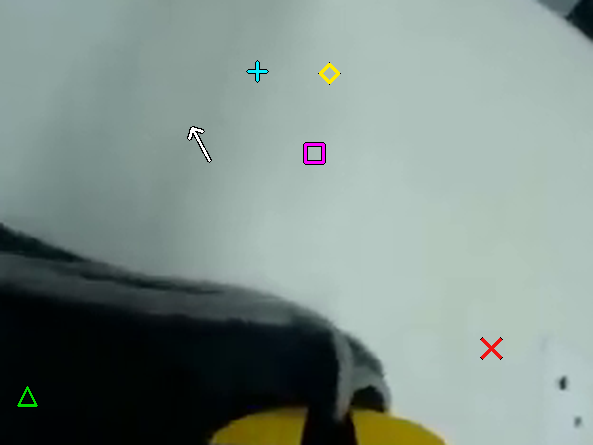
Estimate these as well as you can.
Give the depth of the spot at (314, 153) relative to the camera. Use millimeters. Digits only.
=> 213
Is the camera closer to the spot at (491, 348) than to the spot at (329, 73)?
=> Yes
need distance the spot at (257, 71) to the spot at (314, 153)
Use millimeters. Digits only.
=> 61
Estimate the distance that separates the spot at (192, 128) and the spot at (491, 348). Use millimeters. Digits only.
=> 201
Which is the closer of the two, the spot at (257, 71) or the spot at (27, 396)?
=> spot at (27, 396)
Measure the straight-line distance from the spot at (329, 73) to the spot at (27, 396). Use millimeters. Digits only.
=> 238
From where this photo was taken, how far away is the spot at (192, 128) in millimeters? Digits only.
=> 197
